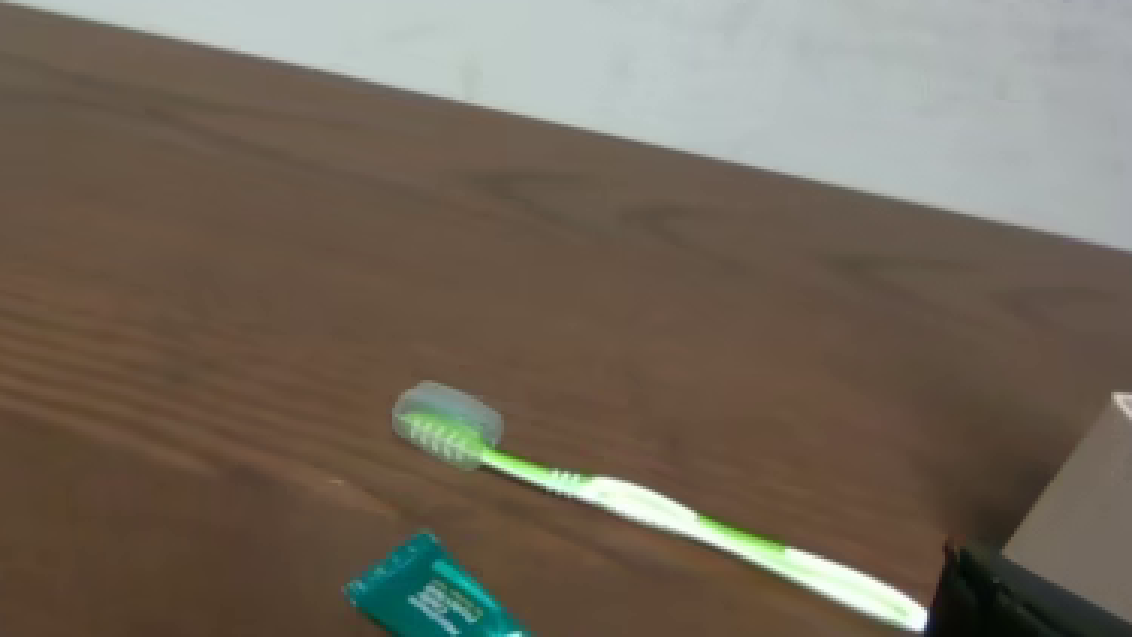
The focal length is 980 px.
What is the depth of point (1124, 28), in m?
0.545
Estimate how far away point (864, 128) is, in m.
0.596
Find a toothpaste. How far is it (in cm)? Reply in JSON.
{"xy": [418, 593], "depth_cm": 29.0}
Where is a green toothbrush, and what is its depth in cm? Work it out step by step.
Pixel: (445, 421)
Opposite edges: (400, 402), (906, 630)
Span in pixels = √((906 - 400)² + (630 - 402)²) = 555 px
Actual span ≈ 18.6 cm
Depth = focal length · actual span / span in pixels = 980 · 18.6 / 555 = 32.8 cm
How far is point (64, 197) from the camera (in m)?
0.458
